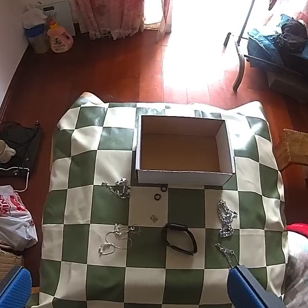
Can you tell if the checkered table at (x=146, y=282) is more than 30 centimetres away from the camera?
Yes.

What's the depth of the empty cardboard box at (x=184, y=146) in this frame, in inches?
20.2 inches.

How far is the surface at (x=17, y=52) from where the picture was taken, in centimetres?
118.0 centimetres.

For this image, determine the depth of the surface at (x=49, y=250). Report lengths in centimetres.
44.4 centimetres.

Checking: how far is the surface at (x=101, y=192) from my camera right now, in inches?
18.1 inches.

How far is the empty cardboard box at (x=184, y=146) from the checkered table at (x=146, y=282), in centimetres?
29.2 centimetres.

